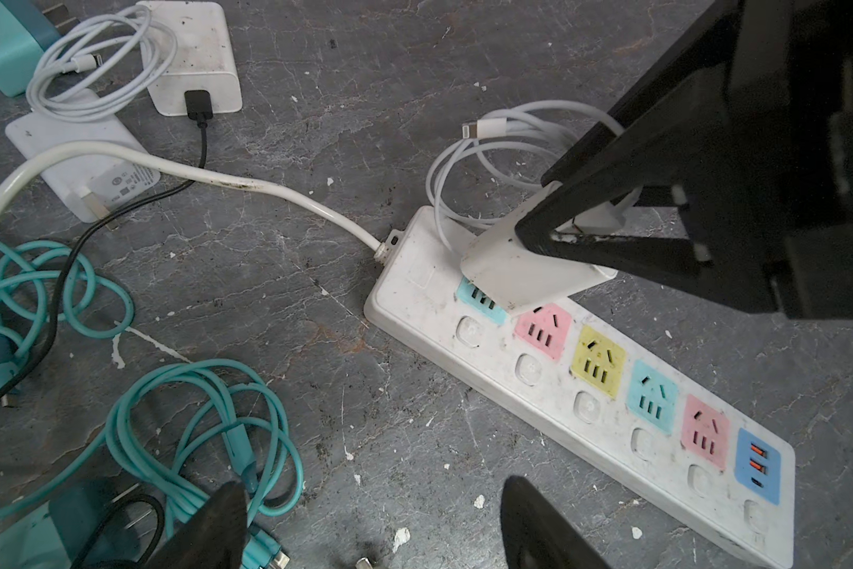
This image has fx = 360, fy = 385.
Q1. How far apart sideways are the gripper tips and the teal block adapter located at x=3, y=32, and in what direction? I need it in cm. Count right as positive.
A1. -21.9

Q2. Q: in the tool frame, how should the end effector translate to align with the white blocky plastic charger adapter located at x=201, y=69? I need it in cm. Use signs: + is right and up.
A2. [-11.0, 11.0]

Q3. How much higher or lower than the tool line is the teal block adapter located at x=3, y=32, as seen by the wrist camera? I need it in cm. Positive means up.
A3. 12.7

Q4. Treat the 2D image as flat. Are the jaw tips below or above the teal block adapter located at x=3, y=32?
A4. below

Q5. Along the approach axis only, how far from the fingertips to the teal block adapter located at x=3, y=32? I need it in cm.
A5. 19.1

